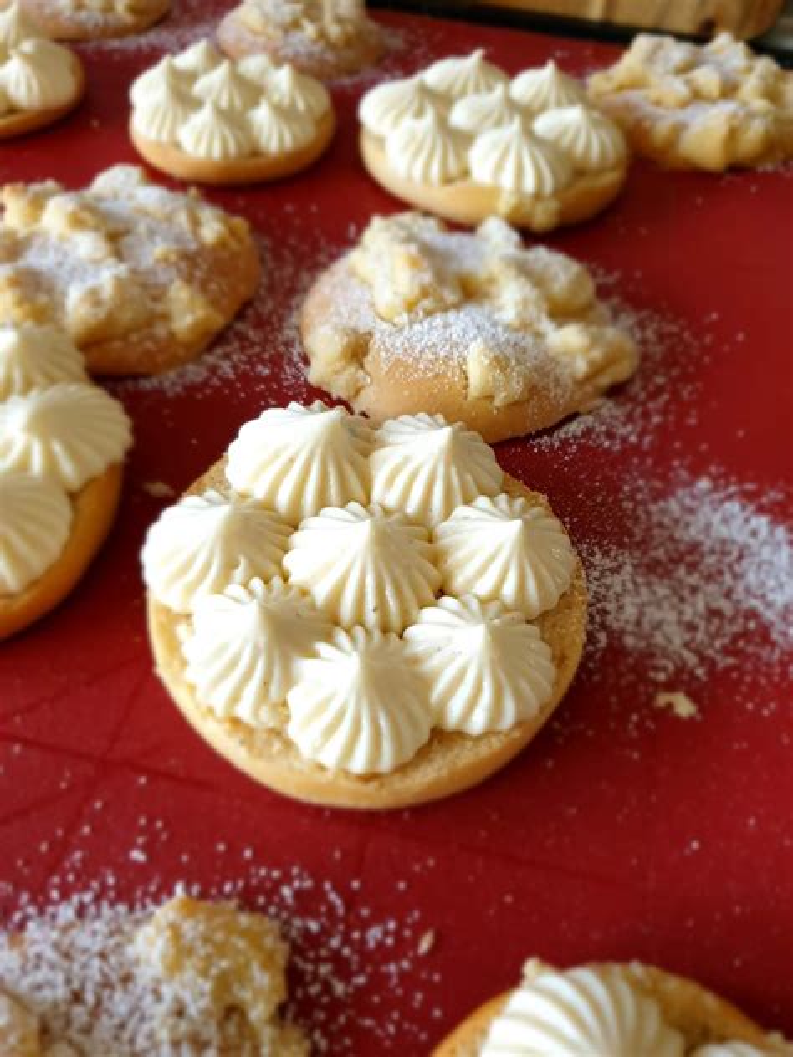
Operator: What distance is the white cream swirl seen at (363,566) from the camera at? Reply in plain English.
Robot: It's 13.3 in away.
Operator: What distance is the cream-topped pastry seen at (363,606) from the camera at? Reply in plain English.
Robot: It's 13.4 in away.
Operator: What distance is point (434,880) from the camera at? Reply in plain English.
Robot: It's 13.7 in away.
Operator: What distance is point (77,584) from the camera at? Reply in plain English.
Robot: It's 14.3 in away.
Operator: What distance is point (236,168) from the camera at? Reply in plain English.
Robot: It's 19.4 in away.
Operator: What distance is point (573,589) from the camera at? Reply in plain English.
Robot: It's 13.6 in away.
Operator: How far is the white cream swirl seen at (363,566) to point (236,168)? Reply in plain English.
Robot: Straight line: 7.7 in.
